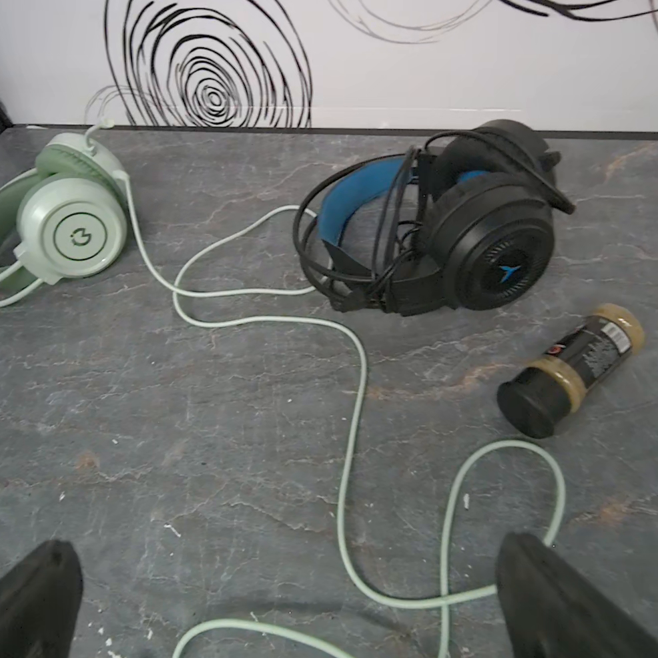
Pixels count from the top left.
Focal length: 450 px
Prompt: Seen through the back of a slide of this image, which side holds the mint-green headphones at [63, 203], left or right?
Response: right

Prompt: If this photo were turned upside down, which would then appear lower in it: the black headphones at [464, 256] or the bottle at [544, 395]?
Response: the black headphones

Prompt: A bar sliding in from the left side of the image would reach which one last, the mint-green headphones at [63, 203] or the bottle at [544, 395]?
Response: the bottle

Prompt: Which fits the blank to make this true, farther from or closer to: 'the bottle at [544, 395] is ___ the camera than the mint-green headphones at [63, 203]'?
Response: closer to

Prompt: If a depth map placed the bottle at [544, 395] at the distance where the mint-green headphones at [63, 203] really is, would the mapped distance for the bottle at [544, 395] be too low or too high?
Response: too high

